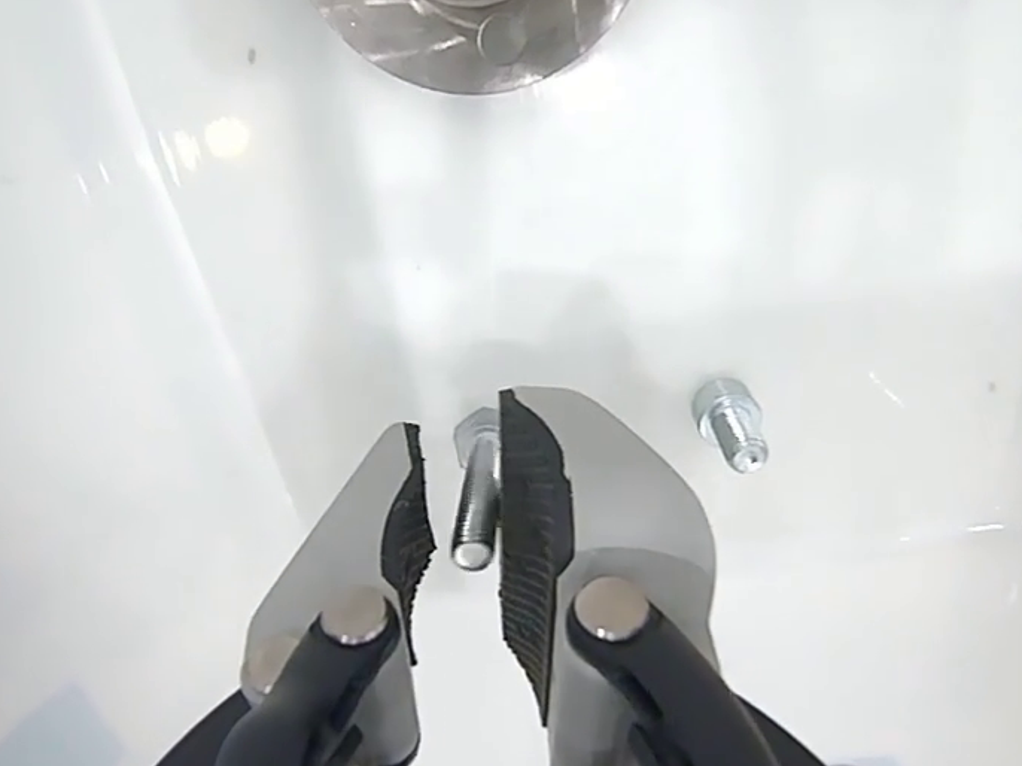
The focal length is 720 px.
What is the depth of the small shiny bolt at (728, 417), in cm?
14.8
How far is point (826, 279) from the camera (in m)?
0.14
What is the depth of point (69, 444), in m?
0.16
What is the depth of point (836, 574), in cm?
17.5
